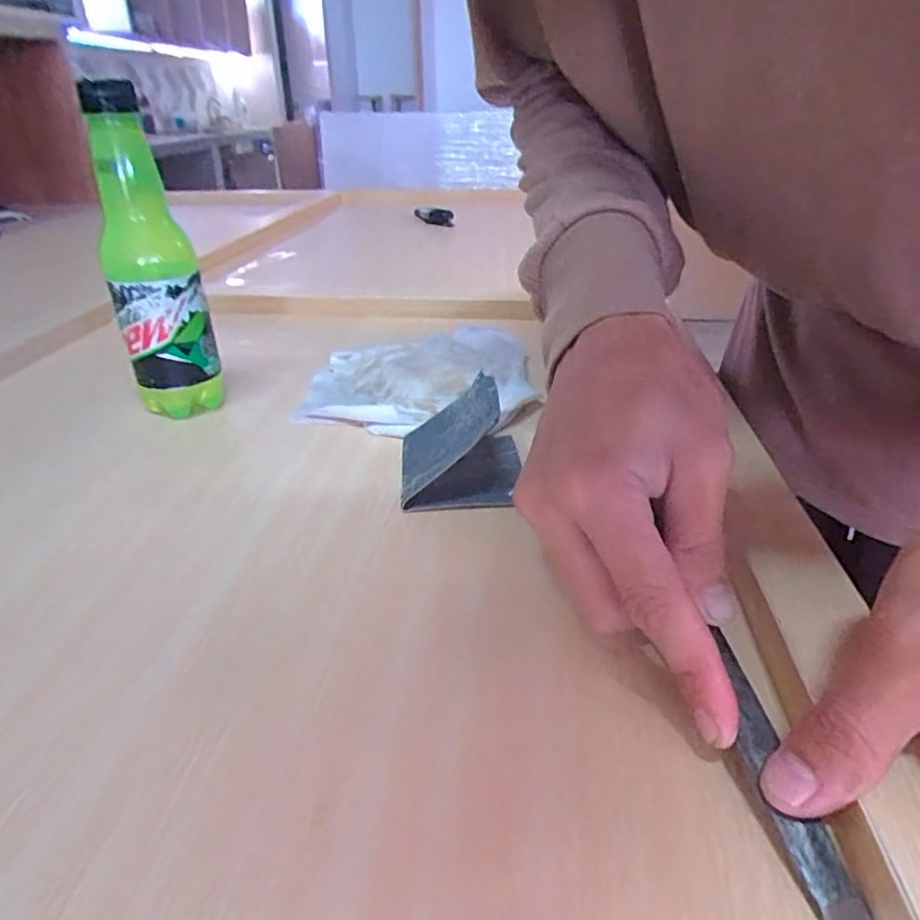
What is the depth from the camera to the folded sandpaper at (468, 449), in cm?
34.7
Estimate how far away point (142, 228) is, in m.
0.364
